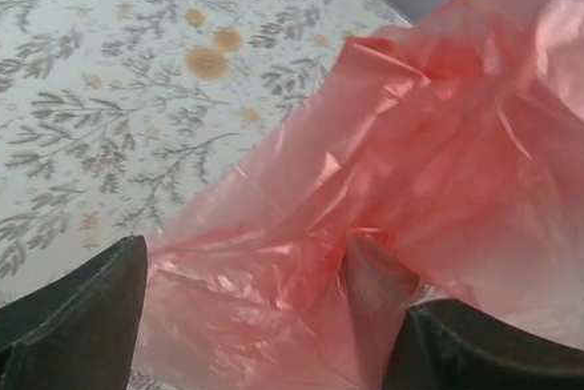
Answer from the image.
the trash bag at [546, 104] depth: 12.6 cm
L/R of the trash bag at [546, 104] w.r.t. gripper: Right
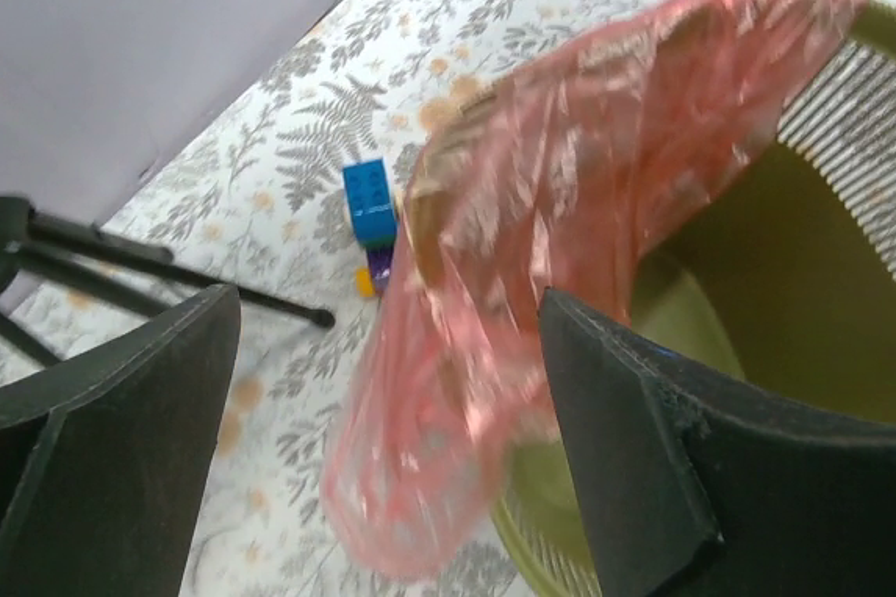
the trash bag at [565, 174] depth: 25.6 cm
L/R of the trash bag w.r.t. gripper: Right
